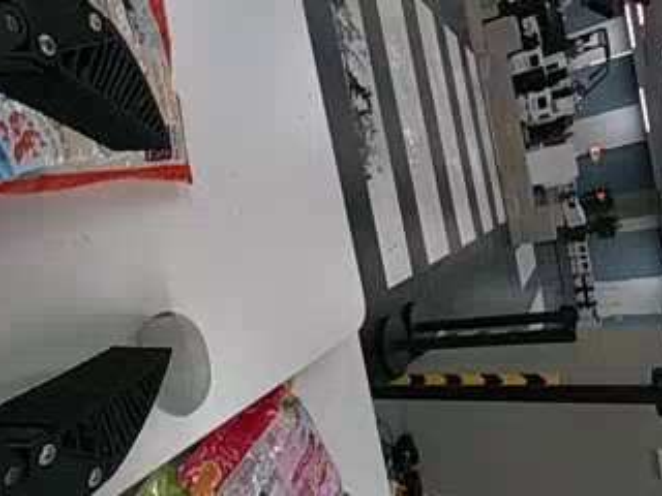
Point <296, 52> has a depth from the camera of 583 millimeters.
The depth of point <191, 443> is 357 millimeters.
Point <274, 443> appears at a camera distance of 436 millimeters.
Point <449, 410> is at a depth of 2272 millimeters.
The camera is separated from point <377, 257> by 2457 millimeters.
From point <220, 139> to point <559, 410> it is 2099 millimeters.
